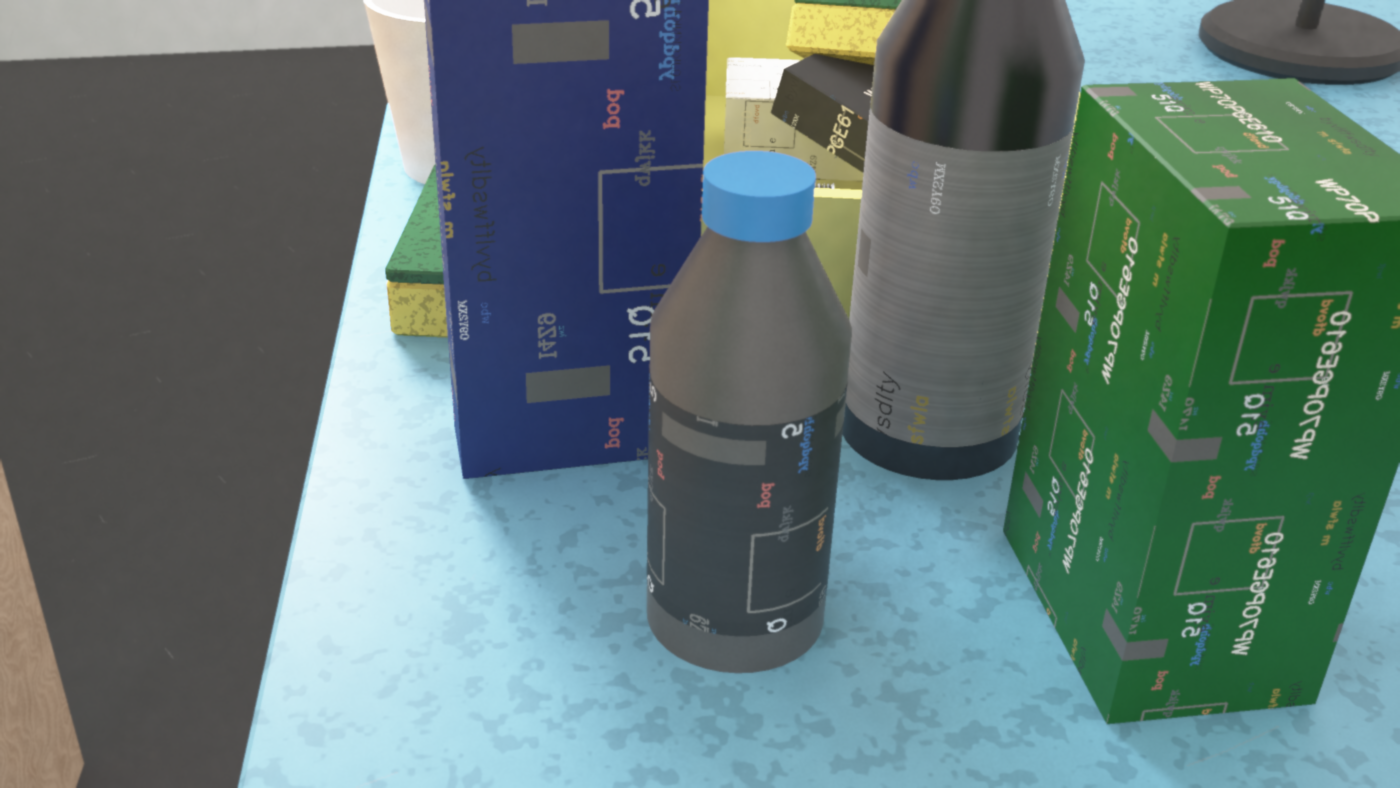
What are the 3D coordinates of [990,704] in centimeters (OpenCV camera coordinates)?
(8.7, 9.3, 44.0)

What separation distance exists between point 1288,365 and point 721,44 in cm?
52.1

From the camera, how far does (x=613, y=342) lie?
1.681ft

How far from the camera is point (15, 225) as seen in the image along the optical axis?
89.90 inches

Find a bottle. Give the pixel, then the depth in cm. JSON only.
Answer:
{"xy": [745, 425], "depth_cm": 40.0}

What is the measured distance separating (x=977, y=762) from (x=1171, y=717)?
2.51 inches

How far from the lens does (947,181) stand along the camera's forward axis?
1.562 ft

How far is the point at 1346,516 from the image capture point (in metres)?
0.403

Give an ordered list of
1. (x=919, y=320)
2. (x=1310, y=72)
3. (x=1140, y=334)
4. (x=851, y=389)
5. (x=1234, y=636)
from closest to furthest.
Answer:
(x=1140, y=334)
(x=1234, y=636)
(x=919, y=320)
(x=851, y=389)
(x=1310, y=72)

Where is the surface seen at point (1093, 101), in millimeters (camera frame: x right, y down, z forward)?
(112, -83, 417)

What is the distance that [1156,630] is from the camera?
0.415m

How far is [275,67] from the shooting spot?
290.5cm

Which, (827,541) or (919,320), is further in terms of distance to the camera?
(919,320)

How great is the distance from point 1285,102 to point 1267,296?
8.7cm

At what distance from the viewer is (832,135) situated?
68.3 cm

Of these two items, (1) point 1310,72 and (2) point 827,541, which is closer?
(2) point 827,541

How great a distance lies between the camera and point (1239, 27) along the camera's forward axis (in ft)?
3.090

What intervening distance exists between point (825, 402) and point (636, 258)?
0.384 feet
